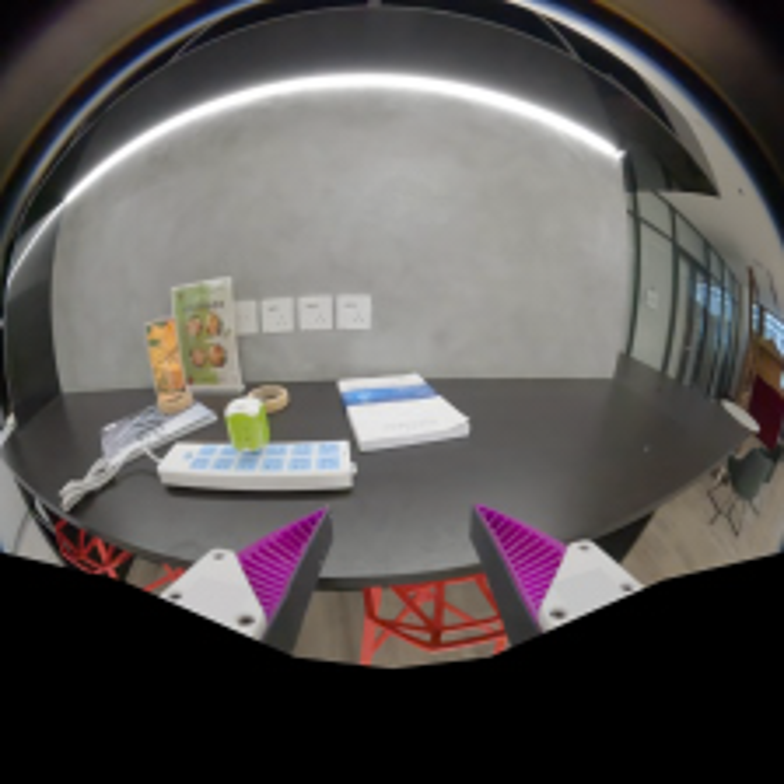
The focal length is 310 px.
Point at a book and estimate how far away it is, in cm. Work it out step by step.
Location: (404, 411)
Endpoints: (346, 415), (451, 408)
Apparent size = √((451 - 346)² + (415 - 408)²) = 105 px
Physical size ≈ 21.9 cm
Depth = focal length × physical size / apparent size = 310 × 21.9 / 105 = 64.7 cm
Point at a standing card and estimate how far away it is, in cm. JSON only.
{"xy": [211, 327], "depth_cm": 68.8}
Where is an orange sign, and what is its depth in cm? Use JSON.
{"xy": [166, 355], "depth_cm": 57.2}
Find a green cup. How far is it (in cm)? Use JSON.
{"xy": [246, 425], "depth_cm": 40.7}
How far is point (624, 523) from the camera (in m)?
0.33
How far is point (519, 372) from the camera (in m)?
0.89
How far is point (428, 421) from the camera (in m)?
0.59
